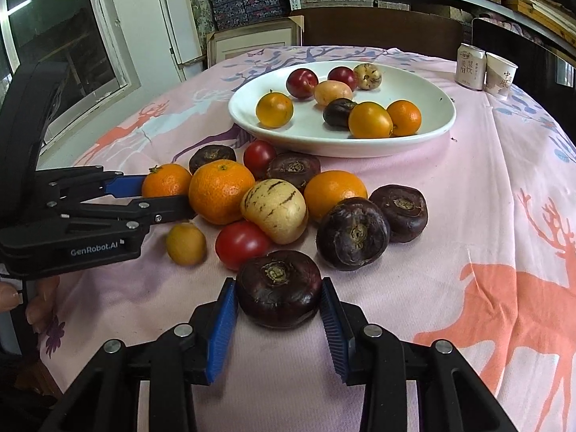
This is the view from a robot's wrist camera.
<question>Does the dark brown fruit seen at (278, 288) fit in 59 mm of space side to side?</question>
<answer>yes</answer>
<question>distance from camera to the white plate, in millimetres?</question>
<answer>164</answer>
<question>Find the distance between the white plate seen at (332, 142) and the orange fruit seen at (221, 183). In millimetres, please.</question>
<answer>82</answer>
